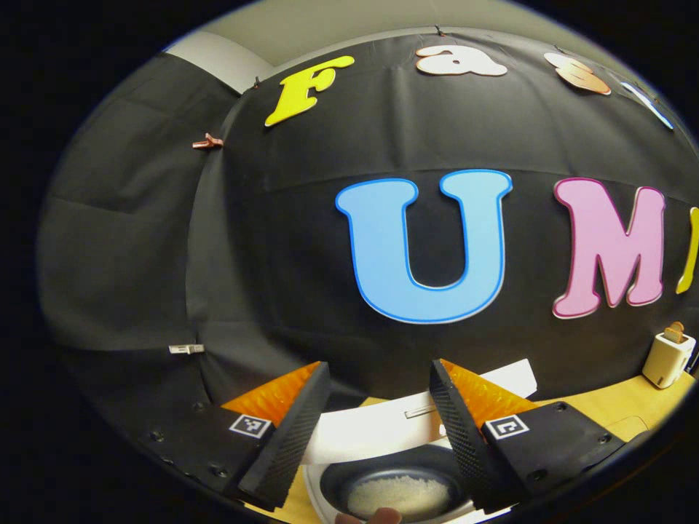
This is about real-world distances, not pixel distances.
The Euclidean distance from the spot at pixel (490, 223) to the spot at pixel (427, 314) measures 0.223 metres.
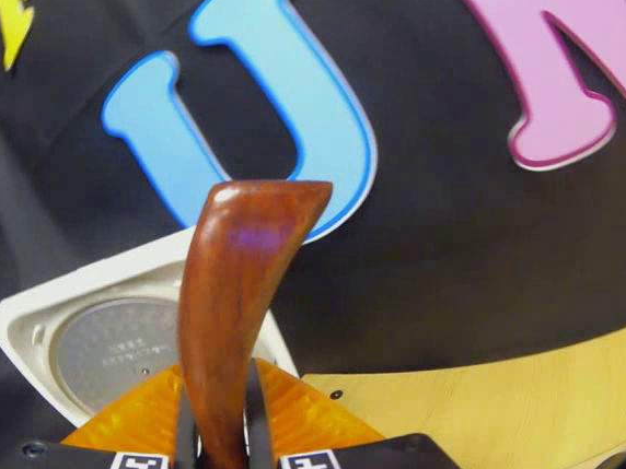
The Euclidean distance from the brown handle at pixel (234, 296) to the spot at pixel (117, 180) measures 0.456 metres.
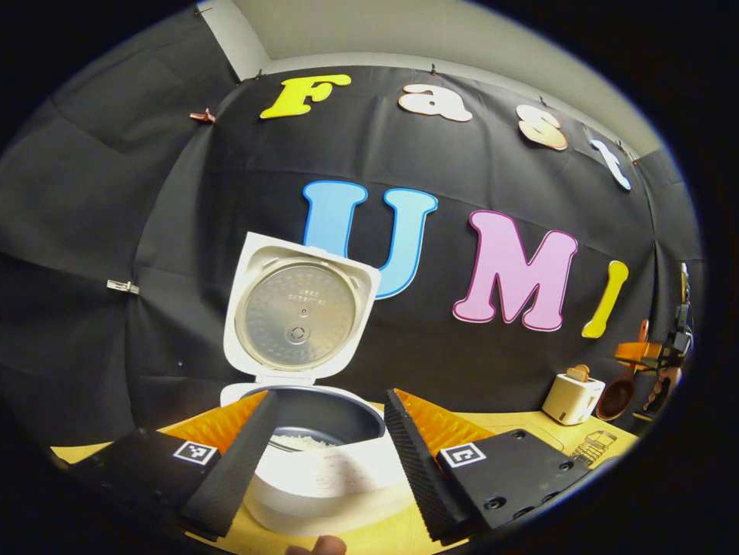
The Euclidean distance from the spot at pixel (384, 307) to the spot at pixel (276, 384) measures 0.315 metres.
